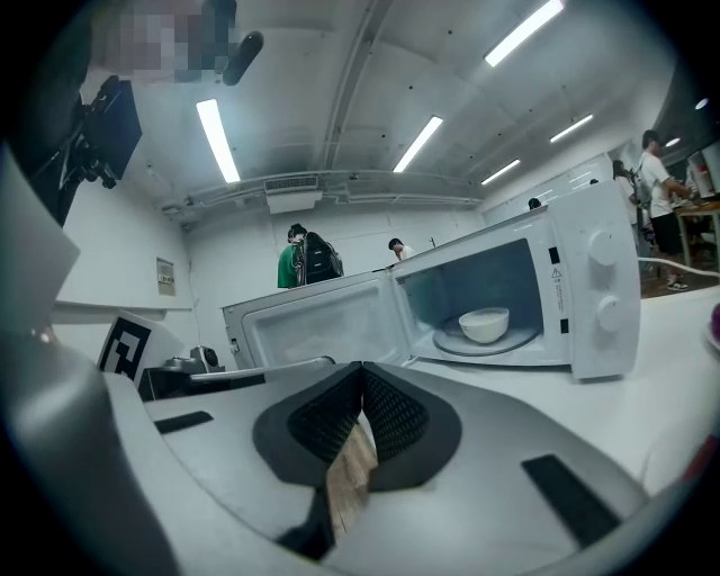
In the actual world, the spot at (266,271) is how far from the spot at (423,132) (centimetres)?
approximately 349.9 cm
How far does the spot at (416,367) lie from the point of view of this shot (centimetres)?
approximately 37.6 cm
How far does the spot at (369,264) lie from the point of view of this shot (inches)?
approximately 140.3 in
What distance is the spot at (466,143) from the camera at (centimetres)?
approximately 297.9 cm
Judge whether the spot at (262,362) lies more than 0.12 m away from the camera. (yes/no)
yes
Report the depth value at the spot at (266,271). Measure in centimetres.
approximately 291.4 cm
